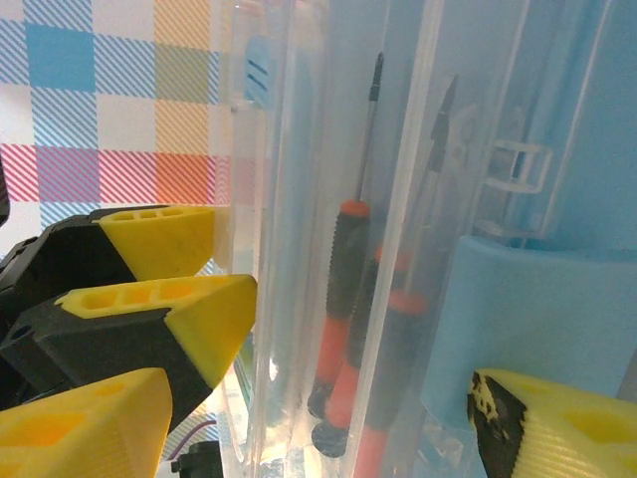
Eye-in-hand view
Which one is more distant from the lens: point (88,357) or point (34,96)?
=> point (34,96)
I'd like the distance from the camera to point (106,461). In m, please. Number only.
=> 0.067
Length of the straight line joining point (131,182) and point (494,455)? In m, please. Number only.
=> 0.687
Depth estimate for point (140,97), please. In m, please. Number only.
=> 0.638
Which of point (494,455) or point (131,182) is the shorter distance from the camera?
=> point (494,455)
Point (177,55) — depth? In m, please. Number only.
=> 0.644
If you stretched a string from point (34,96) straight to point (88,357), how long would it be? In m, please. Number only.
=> 0.643
